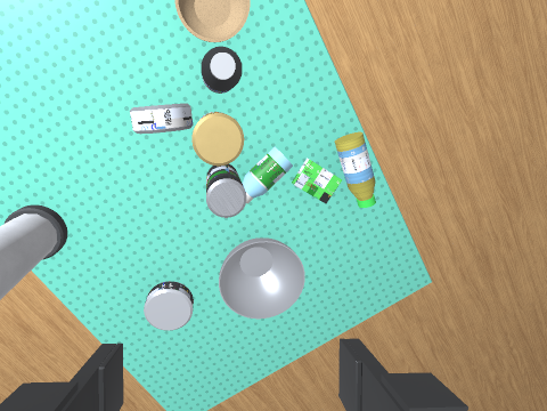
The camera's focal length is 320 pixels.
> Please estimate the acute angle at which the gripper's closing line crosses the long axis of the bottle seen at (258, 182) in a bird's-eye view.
about 45 deg
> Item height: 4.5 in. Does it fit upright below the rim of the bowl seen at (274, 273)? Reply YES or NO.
NO
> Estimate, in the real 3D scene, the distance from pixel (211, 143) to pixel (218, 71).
about 3.4 in
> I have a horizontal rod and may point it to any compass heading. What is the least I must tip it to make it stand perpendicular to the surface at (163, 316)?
about 90 deg
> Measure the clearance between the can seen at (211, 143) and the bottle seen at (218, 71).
about 1.1 in
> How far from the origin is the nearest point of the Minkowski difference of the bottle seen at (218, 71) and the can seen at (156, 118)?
about 1.4 in
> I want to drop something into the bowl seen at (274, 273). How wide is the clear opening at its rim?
about 5.5 in
